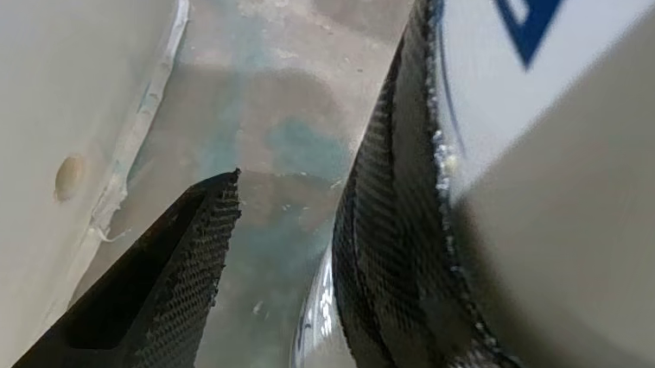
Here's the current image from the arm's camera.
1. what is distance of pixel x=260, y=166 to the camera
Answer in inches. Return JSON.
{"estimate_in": 10.6}
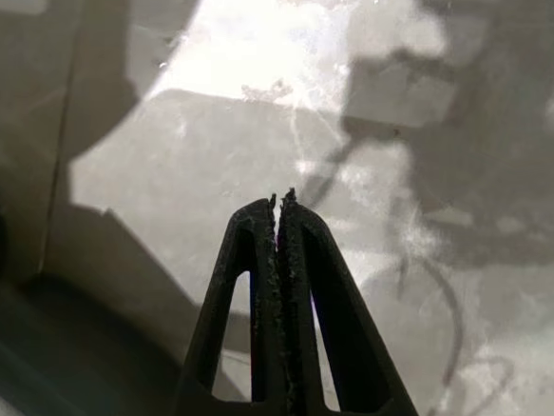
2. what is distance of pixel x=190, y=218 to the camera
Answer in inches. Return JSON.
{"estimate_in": 21.7}
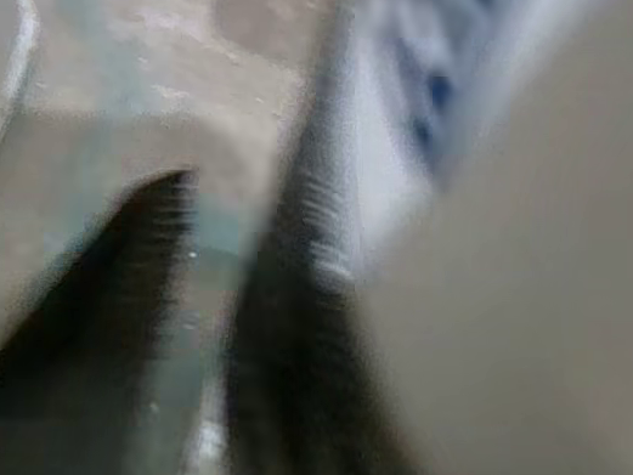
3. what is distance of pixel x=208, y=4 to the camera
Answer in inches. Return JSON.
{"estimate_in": 12.5}
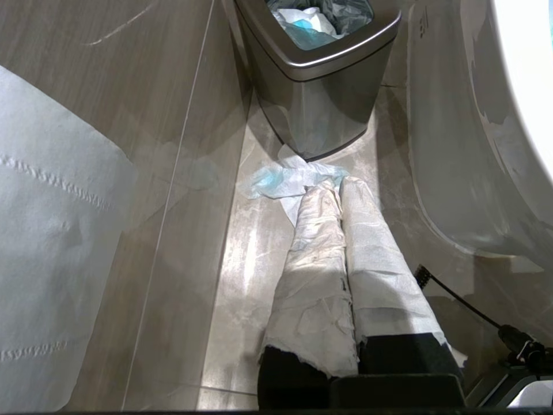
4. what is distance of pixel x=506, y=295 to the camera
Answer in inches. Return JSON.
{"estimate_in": 26.8}
